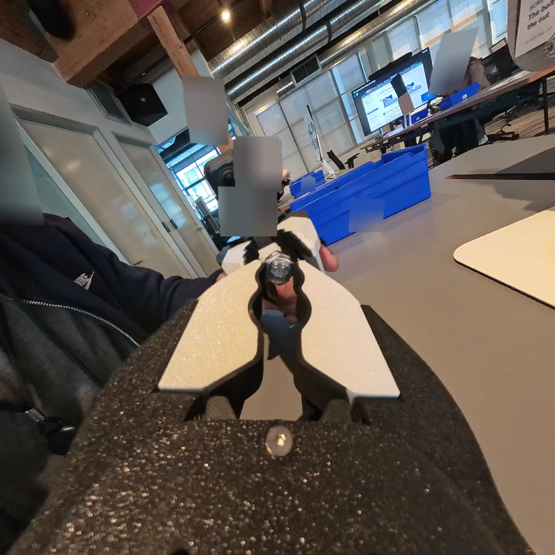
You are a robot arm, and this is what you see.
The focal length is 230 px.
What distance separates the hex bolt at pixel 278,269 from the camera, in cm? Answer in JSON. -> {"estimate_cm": 13.5}
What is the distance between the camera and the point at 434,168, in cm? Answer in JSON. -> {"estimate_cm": 65.4}
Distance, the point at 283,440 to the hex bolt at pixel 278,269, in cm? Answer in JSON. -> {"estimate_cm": 9.3}
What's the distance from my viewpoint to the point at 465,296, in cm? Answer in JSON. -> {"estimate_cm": 21.6}
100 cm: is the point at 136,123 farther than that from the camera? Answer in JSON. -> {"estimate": true}
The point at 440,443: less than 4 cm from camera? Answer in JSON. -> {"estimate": false}
